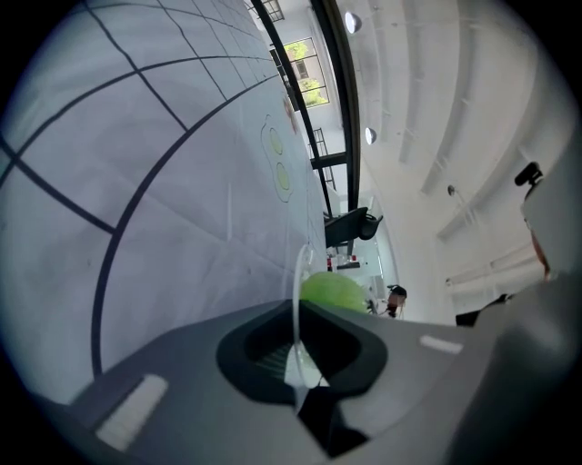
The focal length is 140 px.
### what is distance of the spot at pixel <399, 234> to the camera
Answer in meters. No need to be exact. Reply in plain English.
2.9 meters or so.

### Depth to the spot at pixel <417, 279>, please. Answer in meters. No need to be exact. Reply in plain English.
2.4 meters from the camera.

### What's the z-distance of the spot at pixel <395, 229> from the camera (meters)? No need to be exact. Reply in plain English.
Its depth is about 2.9 meters.

